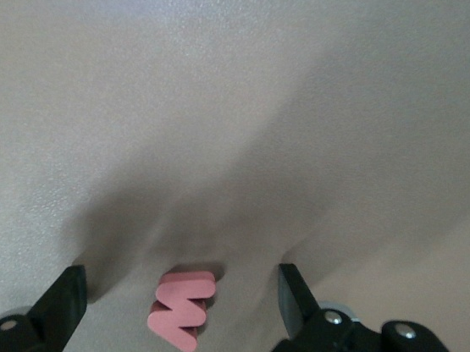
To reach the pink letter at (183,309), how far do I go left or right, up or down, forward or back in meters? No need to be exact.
Right: 0.00 m, then down: 0.01 m, then back: 0.02 m.

